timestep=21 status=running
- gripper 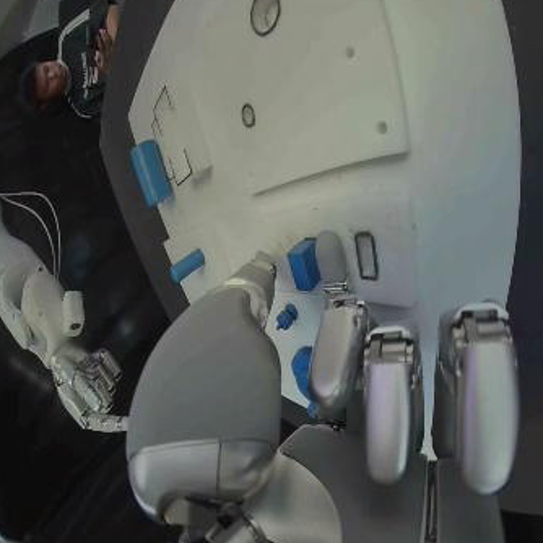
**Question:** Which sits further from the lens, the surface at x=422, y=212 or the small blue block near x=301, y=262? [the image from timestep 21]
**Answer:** the small blue block near x=301, y=262

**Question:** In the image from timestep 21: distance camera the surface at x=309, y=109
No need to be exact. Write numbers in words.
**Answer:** ten centimetres

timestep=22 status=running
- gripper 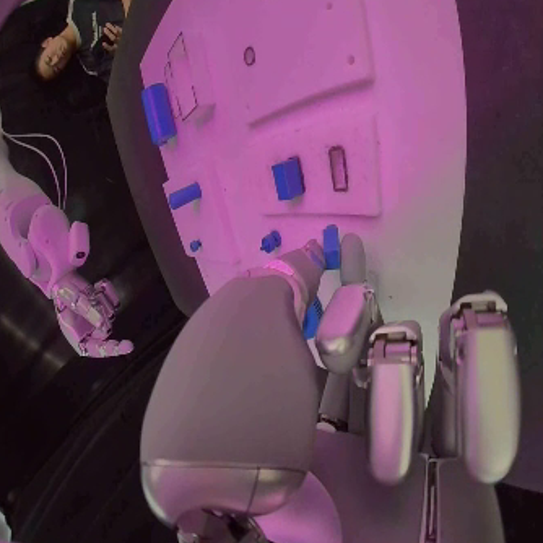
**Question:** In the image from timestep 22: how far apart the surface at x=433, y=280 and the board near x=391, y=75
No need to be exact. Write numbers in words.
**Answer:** eleven centimetres

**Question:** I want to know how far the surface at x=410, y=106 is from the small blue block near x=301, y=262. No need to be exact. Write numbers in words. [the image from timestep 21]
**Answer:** nine centimetres

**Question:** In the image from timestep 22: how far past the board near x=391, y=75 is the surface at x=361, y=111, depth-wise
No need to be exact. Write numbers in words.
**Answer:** two centimetres

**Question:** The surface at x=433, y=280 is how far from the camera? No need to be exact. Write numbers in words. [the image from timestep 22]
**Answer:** twelve centimetres

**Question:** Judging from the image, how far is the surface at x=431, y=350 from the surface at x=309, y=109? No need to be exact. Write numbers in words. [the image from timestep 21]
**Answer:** fourteen centimetres

